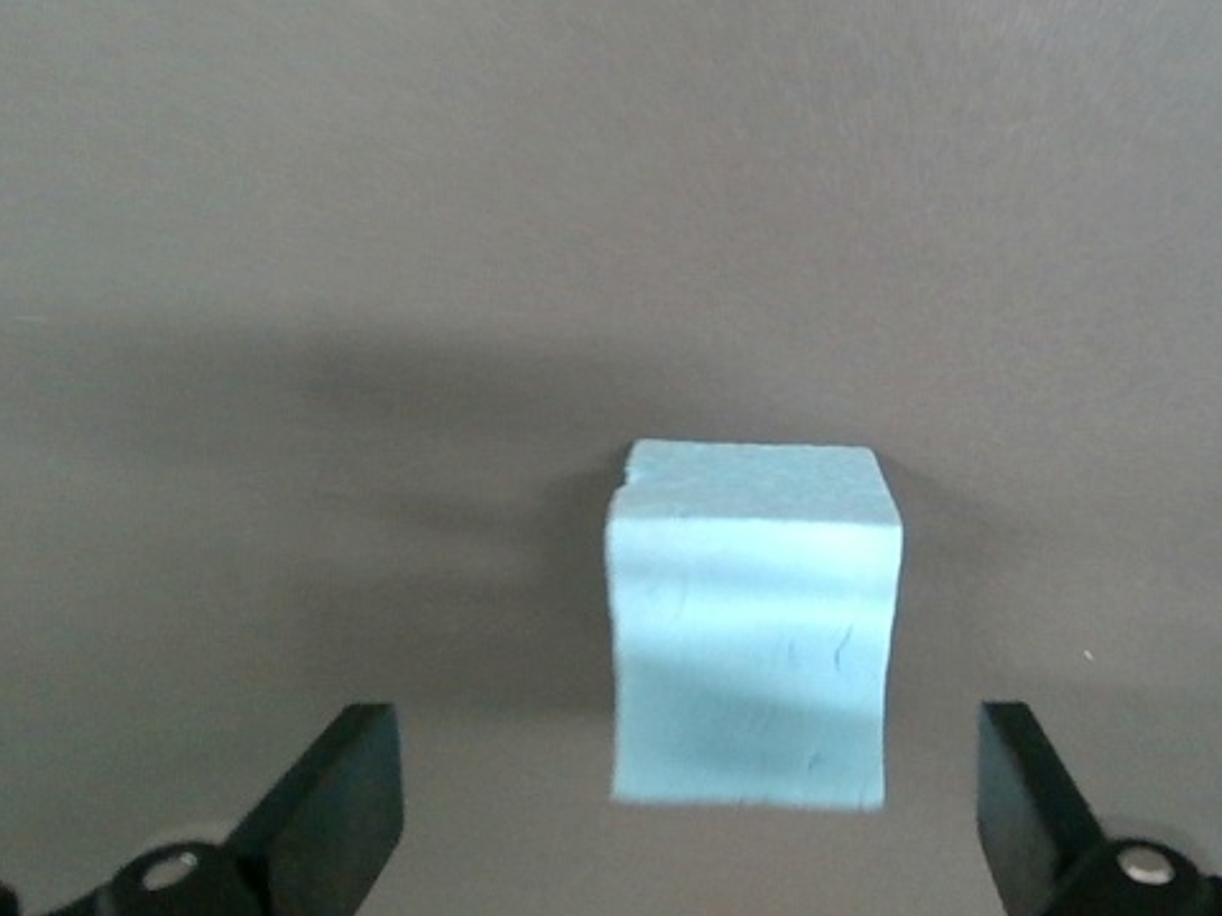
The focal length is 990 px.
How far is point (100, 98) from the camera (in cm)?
23.4
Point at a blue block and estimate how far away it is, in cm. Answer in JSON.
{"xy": [753, 618], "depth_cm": 19.3}
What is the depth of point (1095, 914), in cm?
9.7
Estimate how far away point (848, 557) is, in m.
0.191
